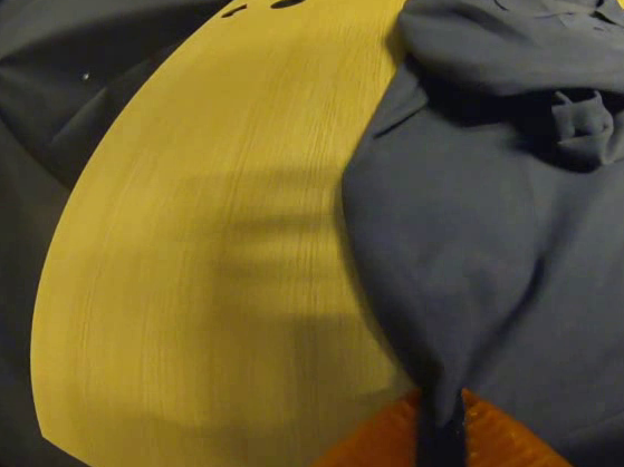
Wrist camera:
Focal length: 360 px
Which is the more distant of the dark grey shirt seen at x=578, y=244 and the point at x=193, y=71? the point at x=193, y=71
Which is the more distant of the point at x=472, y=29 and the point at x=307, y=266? the point at x=472, y=29
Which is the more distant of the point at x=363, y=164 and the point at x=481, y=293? the point at x=363, y=164
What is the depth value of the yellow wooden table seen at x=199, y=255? about 8.4 in
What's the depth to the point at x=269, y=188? about 8.9 in
